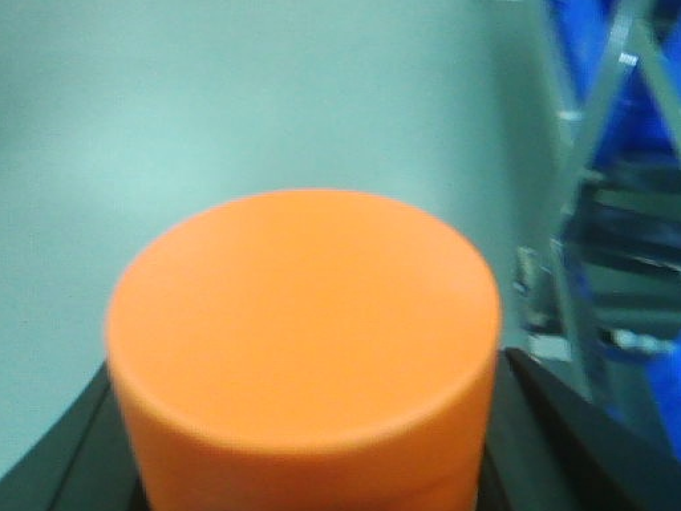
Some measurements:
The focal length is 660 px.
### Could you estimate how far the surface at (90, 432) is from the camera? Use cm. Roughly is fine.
Looks like 9 cm.

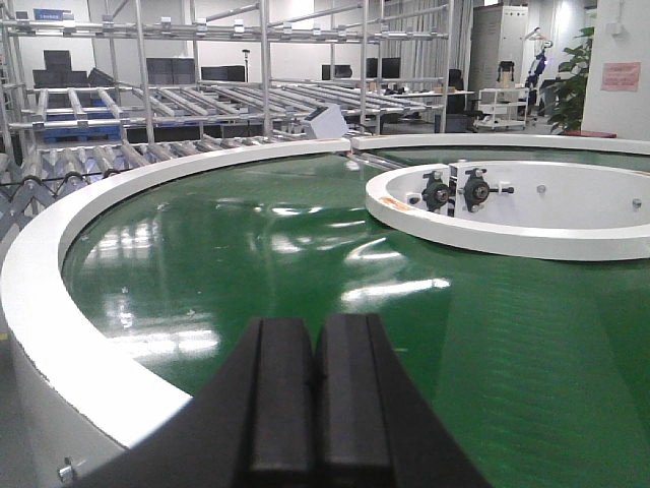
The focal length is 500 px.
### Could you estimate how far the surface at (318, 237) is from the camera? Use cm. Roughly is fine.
Looks like 79 cm.

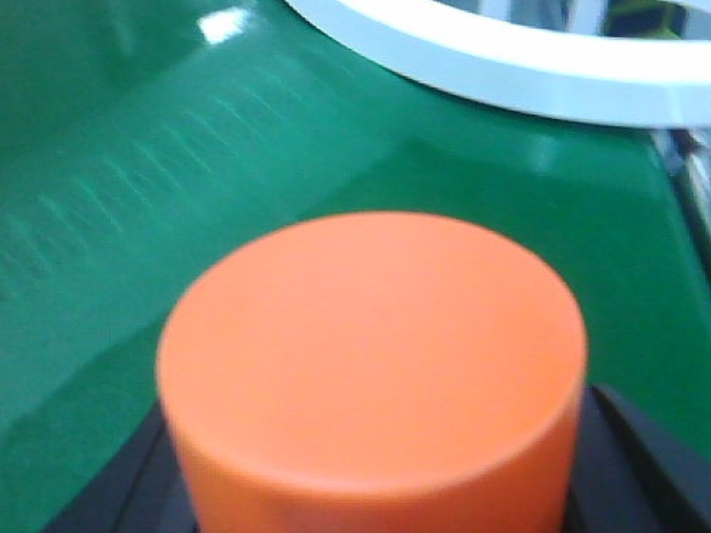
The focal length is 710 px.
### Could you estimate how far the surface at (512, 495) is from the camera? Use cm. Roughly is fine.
Looks like 7 cm.

